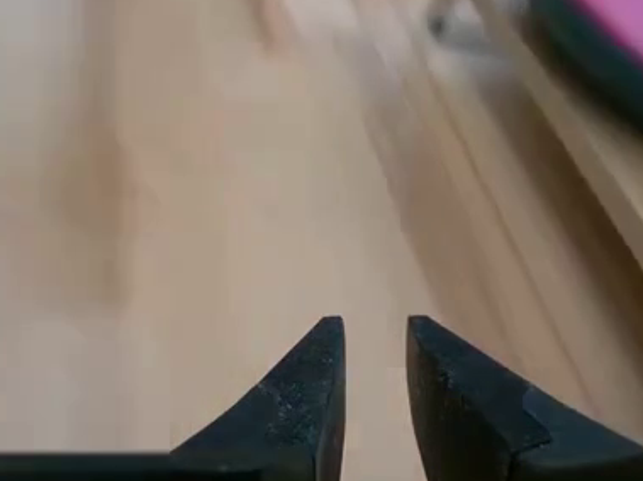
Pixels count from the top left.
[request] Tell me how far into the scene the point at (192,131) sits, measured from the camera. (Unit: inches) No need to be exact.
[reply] About 9 inches
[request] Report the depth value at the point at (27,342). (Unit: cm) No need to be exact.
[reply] About 16 centimeters
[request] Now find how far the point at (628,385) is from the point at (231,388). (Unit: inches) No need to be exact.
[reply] About 6 inches
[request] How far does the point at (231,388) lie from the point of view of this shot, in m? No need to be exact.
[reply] About 0.17 meters
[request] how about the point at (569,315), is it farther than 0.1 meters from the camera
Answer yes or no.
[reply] Yes
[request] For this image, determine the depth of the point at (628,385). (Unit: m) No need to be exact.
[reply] About 0.21 meters
